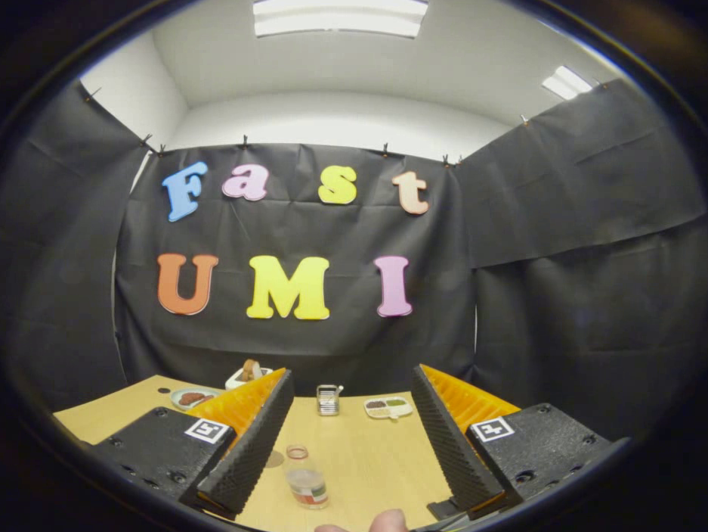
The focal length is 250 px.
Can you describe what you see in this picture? Your two black and orange gripper jaws reach over a light wooden table holding a clear bottle and some dishes, with colourful letters spelling "Fast UMI" on a black curtain behind it.
Which has the lower depth value, pixel (452,124) or the point near (298,452)? The point near (298,452).
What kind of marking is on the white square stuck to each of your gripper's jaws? A black-and-white fiducial-style marker
Which is closer to where the photo was taken from, the table near (360,455) or pixel (447,353)? The table near (360,455).
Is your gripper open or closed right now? Open
